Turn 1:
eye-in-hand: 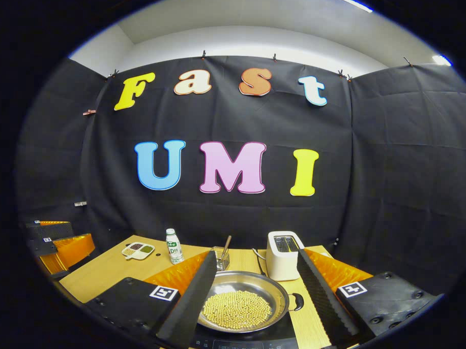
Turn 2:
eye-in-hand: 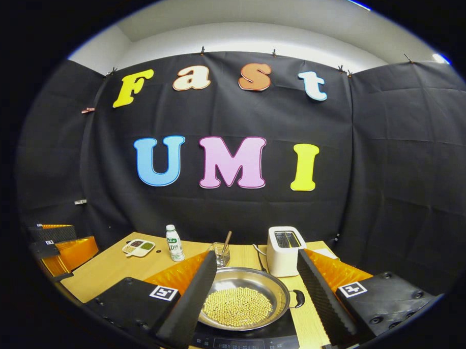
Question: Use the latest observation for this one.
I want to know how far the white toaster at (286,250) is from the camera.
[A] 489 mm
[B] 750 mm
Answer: A

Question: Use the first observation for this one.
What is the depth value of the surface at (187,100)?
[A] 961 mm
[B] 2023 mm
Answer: A

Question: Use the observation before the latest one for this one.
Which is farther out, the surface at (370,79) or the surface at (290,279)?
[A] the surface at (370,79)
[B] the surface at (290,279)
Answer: A

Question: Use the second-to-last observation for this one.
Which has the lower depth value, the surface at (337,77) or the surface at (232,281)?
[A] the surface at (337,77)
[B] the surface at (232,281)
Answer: B

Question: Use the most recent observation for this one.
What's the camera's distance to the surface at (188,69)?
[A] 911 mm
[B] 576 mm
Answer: A

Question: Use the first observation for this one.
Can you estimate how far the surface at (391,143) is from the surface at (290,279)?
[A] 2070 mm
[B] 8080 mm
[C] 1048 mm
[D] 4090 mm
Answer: C

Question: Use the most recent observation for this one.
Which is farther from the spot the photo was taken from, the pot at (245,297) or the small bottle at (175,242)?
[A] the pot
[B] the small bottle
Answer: B

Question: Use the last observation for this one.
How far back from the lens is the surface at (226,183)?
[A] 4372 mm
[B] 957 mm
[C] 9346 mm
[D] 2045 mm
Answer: B

